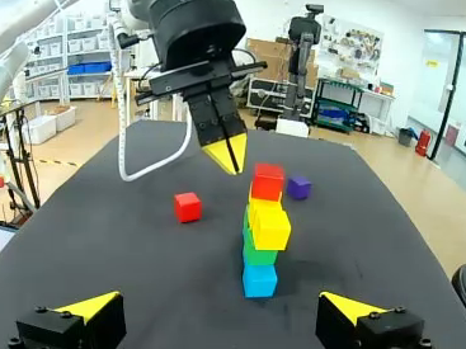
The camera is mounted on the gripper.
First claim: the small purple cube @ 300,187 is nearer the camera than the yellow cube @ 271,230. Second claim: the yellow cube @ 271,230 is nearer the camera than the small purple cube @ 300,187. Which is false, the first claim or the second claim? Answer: The first claim.
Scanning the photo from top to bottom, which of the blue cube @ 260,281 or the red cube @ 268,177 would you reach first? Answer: The red cube.
